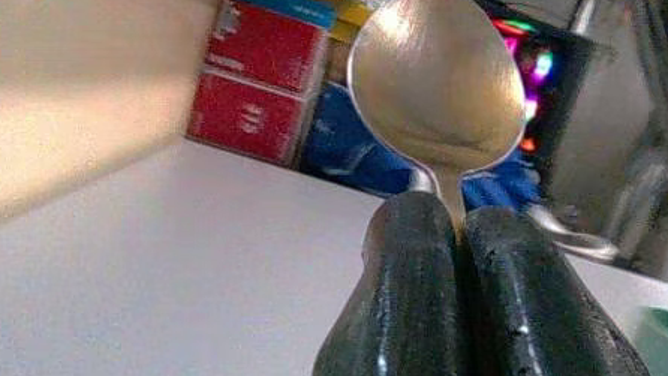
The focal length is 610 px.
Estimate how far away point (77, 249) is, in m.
0.41
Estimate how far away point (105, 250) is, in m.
0.42
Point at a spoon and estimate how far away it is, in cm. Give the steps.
Pixel: (436, 87)
Endpoints: (370, 16), (510, 152)
Apparent size = √((510 − 370)² + (152 − 16)²) = 195 px
True size ≈ 4.3 cm
Depth = focal length × true size / apparent size = 610 × 4.3 / 195 = 13.5 cm
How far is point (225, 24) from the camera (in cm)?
85.9
